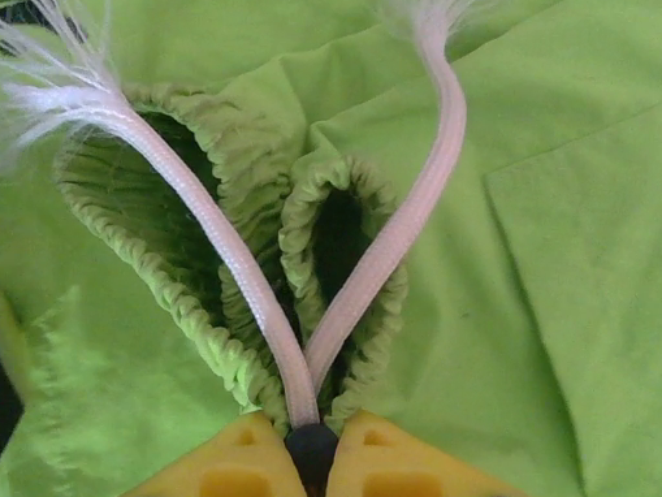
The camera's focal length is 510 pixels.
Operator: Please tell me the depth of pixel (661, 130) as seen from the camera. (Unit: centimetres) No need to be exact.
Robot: 19 cm
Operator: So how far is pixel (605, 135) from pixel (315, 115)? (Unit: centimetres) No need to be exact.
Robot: 11 cm
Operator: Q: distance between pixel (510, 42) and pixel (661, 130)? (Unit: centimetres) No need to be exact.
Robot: 7 cm
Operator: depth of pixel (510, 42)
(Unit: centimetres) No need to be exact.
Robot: 18 cm
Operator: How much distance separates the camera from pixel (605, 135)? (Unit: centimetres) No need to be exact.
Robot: 19 cm
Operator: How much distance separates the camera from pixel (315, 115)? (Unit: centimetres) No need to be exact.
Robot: 18 cm
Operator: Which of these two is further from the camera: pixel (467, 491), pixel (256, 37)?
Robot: pixel (256, 37)
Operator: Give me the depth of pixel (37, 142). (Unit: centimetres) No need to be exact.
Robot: 16 cm
